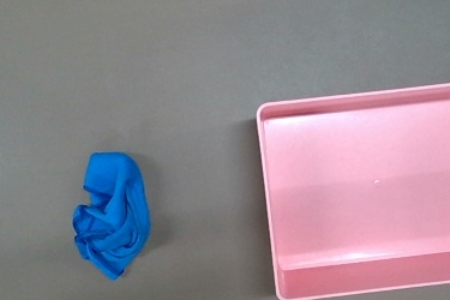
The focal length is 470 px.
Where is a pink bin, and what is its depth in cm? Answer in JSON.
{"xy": [400, 189], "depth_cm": 64.7}
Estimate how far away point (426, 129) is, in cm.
63.6
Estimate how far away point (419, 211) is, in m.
0.652
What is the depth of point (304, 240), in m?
0.660
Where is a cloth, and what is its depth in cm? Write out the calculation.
Pixel: (112, 229)
Edges: (98, 267), (130, 158)
Span in pixels = sqrt((130 - 98)^2 + (267 - 158)^2) = 114 px
Real span: about 15.5 cm
Distance = focal length * real span / span in pixels = 470 * 15.5 / 114 = 63.9 cm
